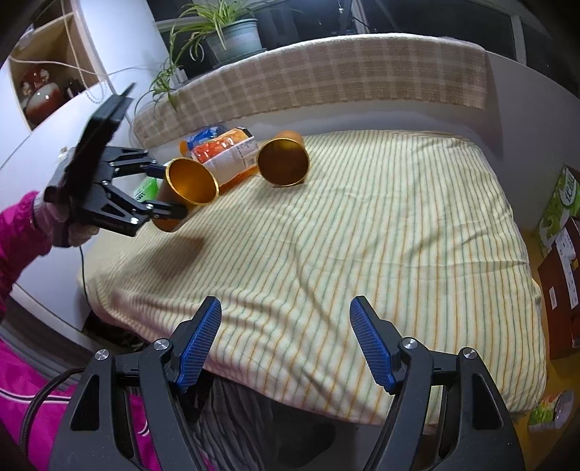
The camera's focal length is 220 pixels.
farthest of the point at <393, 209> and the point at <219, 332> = point at <393, 209>
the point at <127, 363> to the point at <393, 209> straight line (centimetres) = 25.7
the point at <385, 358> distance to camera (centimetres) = 6.3
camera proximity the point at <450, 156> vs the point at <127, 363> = point at <127, 363>
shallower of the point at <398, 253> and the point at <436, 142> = point at <398, 253>
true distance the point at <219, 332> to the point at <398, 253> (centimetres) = 18.3
